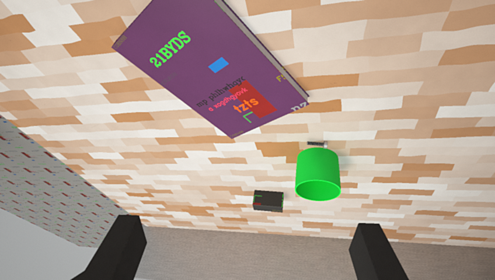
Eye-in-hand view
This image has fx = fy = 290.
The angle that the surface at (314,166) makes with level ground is 89°.
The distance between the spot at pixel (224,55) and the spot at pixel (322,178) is 9 inches.
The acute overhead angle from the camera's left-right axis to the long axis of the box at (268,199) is 7°.
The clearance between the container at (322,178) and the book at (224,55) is 4 inches.
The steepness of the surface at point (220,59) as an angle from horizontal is 0°.
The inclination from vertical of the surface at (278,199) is 0°.
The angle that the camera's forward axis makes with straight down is 54°.
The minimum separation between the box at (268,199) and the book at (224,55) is 7 inches.
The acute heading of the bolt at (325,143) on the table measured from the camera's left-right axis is 3°.
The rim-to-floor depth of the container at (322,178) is 2 inches.
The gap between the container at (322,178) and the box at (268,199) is 4 inches.
